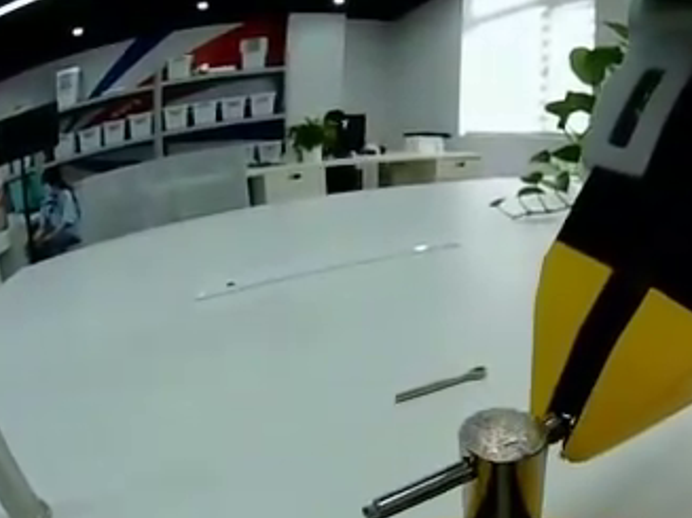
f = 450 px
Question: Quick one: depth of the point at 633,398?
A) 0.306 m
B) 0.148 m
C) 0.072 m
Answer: C)

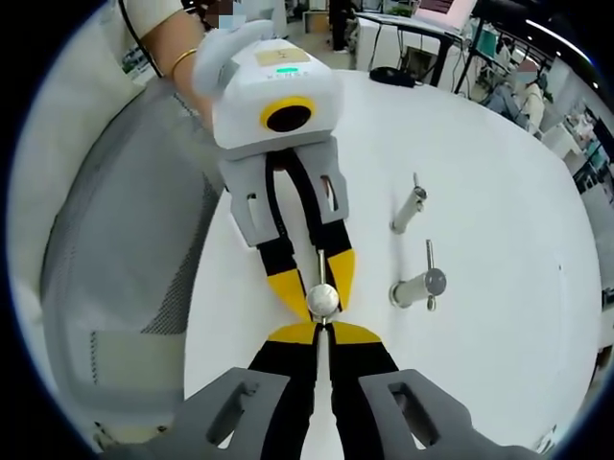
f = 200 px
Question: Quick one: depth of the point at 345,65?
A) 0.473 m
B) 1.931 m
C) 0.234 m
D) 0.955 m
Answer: B)

